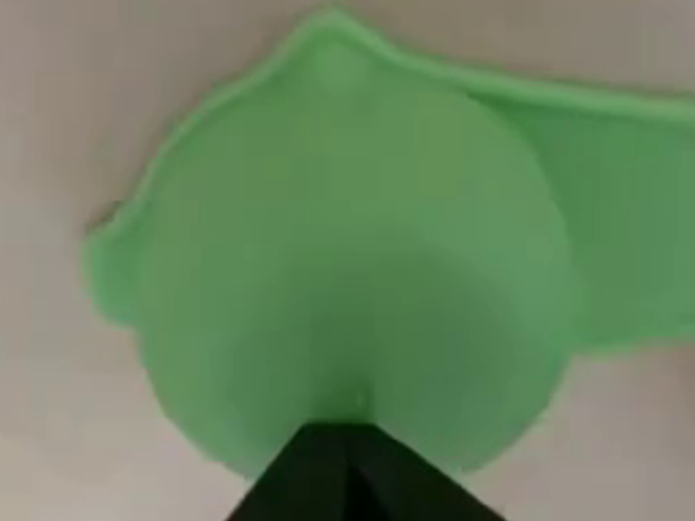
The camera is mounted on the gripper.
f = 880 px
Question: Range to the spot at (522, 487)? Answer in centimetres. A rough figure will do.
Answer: 15 cm

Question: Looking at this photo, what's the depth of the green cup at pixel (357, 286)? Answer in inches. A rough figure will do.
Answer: 4 in

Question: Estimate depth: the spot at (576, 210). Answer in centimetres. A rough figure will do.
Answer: 12 cm

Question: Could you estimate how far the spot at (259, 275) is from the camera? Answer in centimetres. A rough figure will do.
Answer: 11 cm

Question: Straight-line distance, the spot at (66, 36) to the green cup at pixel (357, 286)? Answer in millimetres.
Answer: 44 mm

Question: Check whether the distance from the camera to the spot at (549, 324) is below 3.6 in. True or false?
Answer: False

